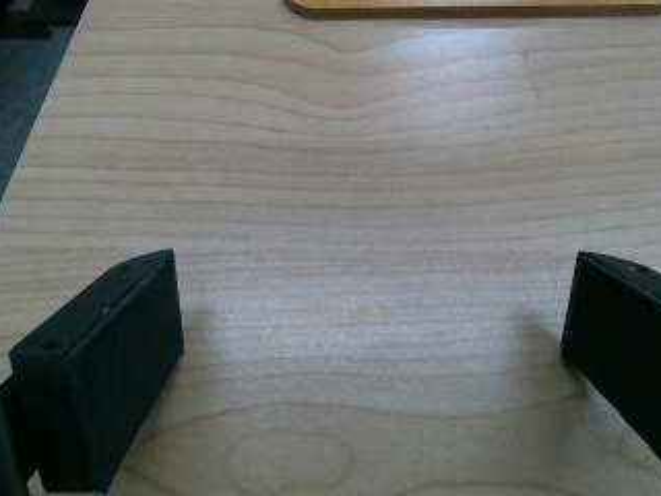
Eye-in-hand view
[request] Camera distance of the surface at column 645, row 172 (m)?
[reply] I'd estimate 0.123 m.
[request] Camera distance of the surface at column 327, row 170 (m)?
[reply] I'd estimate 0.124 m.
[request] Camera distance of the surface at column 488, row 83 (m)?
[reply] I'd estimate 0.139 m.
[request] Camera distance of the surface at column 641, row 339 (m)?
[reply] I'd estimate 0.072 m.
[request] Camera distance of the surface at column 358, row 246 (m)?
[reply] I'd estimate 0.113 m.
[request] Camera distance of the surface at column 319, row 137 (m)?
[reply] I'd estimate 0.129 m.
